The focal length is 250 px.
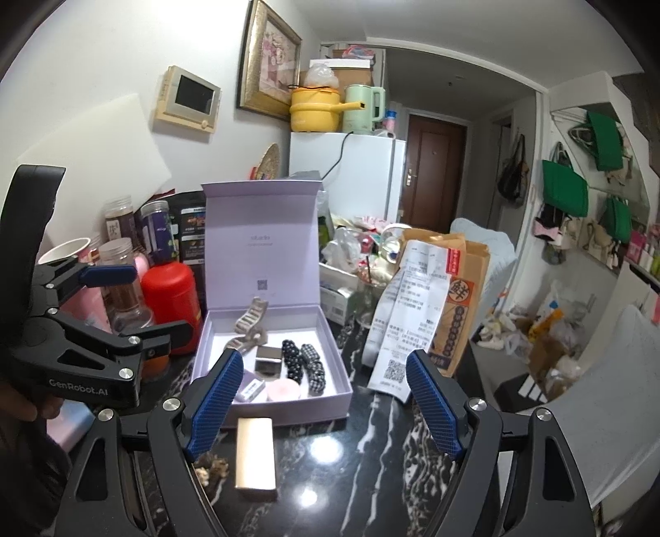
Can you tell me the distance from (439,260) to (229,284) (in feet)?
1.214

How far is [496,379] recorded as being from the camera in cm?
126.0

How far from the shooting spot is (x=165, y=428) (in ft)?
0.200

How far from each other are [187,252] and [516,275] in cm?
210.1

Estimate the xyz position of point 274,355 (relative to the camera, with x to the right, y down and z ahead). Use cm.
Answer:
(-8.2, 11.8, 39.5)

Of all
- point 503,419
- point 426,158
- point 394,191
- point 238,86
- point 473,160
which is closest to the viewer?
point 503,419

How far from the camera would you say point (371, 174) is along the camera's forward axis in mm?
1012

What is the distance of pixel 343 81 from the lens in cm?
96.8

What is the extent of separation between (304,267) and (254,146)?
701 millimetres

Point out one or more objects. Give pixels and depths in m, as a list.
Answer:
- gold case [256, 454]: 0.239 m
- dark marbled tabletop [371, 474]: 0.254 m

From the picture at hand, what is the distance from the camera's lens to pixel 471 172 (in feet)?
9.856

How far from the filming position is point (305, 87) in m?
0.841

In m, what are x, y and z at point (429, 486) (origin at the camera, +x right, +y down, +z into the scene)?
(0.135, 0.265, 0.229)

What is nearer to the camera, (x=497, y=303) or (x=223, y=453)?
(x=223, y=453)

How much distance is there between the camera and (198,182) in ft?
2.119

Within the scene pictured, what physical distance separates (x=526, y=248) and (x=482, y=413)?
2049 millimetres

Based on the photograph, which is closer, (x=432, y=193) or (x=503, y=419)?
(x=503, y=419)

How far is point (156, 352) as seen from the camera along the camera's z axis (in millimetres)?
118
